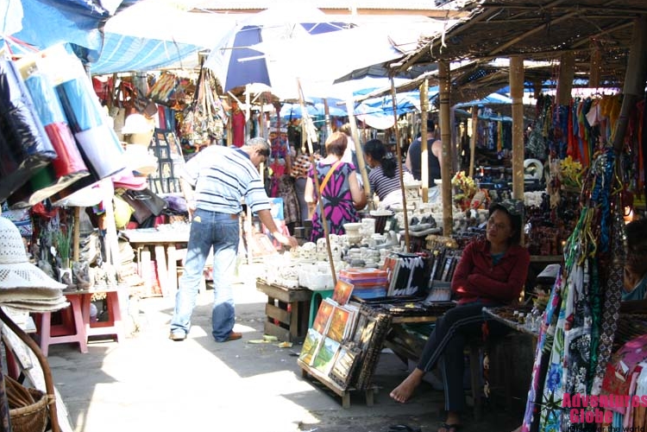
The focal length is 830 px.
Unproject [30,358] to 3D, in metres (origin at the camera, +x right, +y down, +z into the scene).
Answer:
(-1.74, 0.84, 4.92)

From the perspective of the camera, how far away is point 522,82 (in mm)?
7403

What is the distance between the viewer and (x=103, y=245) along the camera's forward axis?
9.12 metres

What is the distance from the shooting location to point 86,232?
8716 millimetres

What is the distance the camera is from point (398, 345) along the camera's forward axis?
653cm

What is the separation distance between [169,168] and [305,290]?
5.36 meters

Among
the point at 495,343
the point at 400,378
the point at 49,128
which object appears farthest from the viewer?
the point at 400,378

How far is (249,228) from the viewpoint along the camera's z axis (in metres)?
12.6

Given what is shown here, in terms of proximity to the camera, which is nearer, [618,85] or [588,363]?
[588,363]

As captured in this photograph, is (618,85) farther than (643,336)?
Yes

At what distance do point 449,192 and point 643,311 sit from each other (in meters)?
3.40

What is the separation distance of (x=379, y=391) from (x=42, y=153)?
372 cm

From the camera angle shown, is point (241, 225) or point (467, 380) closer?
point (467, 380)

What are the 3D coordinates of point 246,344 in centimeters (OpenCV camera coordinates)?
(-75, 124, 803)

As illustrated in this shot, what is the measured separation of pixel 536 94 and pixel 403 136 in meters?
10.3

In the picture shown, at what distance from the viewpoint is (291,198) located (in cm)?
1525

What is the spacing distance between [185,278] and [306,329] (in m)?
1.28

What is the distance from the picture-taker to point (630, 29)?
563 cm

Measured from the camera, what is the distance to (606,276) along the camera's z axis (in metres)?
3.90

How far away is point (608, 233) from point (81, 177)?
7.98 ft

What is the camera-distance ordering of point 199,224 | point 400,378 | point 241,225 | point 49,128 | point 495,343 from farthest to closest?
point 241,225 → point 199,224 → point 400,378 → point 495,343 → point 49,128

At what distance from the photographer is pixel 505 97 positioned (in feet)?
53.6

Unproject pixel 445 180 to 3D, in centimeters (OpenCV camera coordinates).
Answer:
(114, -33, 773)
